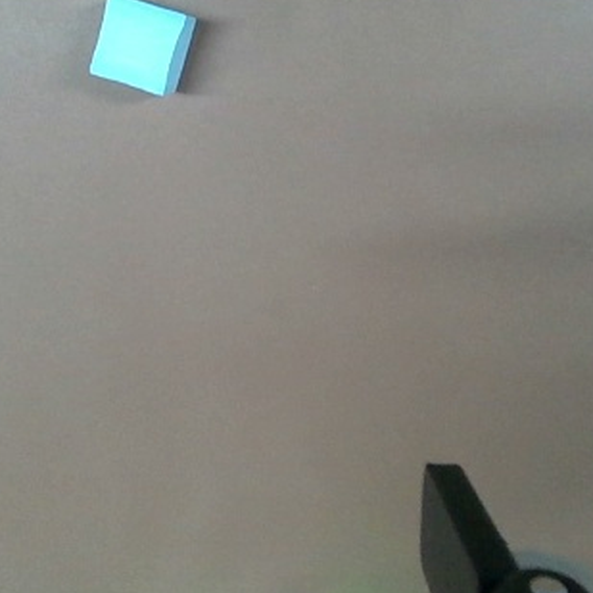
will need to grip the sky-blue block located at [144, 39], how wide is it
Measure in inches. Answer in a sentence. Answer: In reality, the sky-blue block located at [144, 39] is 2.5 inches wide.
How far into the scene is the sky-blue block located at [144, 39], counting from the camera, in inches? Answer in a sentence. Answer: From the lens, the sky-blue block located at [144, 39] is about 21.3 inches away.
